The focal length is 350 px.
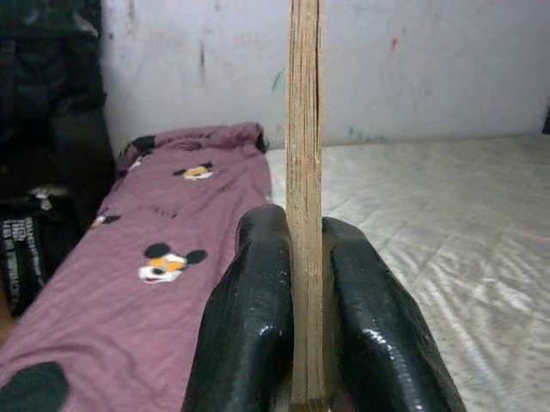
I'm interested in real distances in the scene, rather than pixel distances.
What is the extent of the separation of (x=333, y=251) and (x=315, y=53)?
0.053m

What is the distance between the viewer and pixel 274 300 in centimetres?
6.1

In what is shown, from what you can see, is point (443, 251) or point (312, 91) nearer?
point (312, 91)

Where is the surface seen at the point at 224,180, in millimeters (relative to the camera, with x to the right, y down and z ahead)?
(-161, -75, 1071)

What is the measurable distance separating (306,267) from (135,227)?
844mm

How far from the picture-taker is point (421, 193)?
102.3cm

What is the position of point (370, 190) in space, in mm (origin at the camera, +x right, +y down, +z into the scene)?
(282, -42, 1051)

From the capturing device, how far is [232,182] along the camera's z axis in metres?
1.061

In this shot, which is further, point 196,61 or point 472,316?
point 196,61

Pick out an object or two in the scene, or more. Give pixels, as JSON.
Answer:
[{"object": "pale wall", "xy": [430, 69]}]

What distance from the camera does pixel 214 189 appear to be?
1.015 m

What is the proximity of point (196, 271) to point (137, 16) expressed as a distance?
1.015 metres

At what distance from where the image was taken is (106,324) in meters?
0.570

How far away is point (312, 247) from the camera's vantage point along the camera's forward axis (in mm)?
80

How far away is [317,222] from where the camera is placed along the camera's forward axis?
82 mm

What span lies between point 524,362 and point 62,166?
1.190 metres

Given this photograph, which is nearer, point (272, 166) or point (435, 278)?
point (435, 278)

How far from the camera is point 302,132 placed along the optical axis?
90 millimetres
